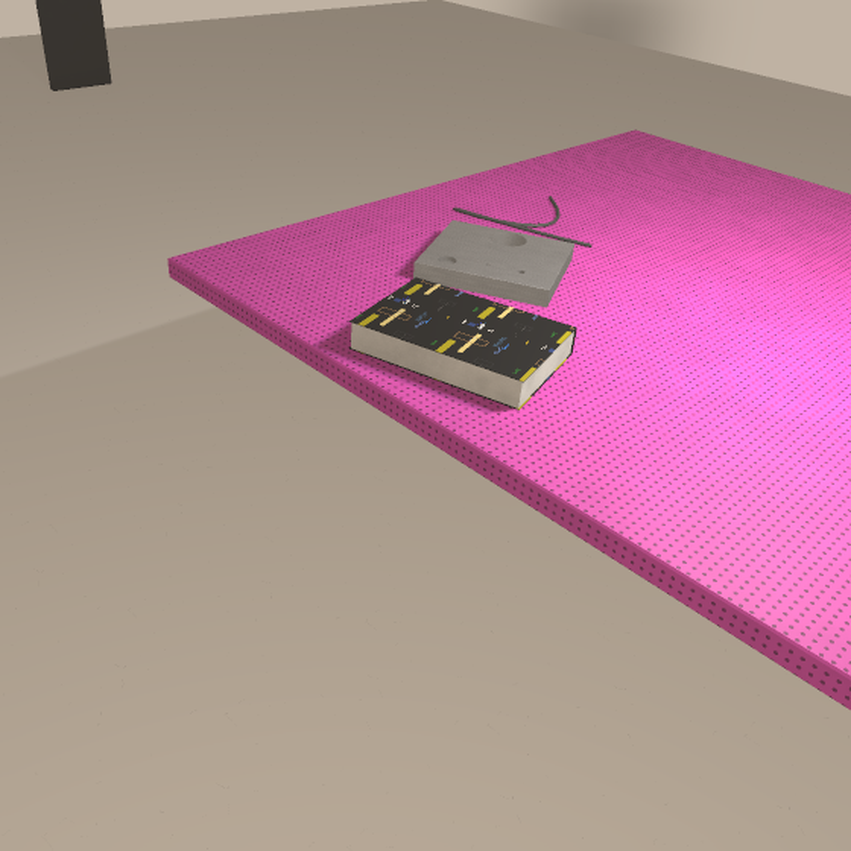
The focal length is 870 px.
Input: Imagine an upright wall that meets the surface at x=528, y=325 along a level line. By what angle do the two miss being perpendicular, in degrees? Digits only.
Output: 0
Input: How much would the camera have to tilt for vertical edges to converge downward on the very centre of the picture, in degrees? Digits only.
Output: 56
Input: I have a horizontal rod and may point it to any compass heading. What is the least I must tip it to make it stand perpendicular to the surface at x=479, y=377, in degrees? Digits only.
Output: 0
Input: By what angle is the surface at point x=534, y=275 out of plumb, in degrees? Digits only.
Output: 90
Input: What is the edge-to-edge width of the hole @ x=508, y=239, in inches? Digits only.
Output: 2.1
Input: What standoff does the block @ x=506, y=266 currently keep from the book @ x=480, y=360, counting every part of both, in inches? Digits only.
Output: 2.5
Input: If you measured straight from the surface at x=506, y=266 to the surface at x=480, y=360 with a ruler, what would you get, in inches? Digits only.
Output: 10.9
